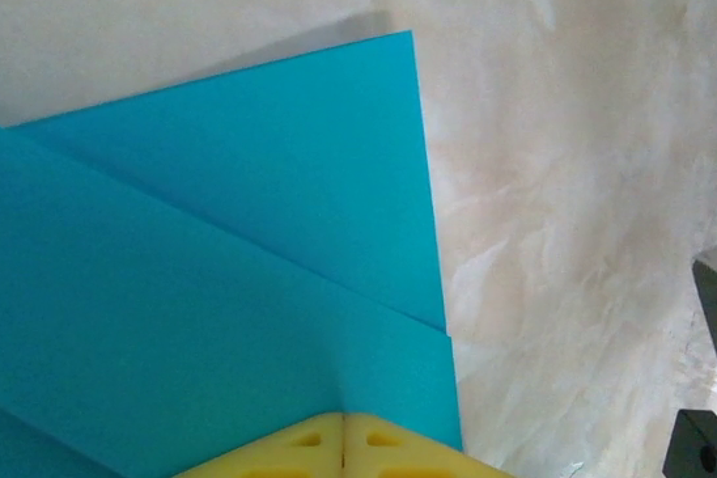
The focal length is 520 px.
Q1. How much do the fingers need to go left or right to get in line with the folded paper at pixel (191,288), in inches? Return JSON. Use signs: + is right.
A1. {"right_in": -0.8}

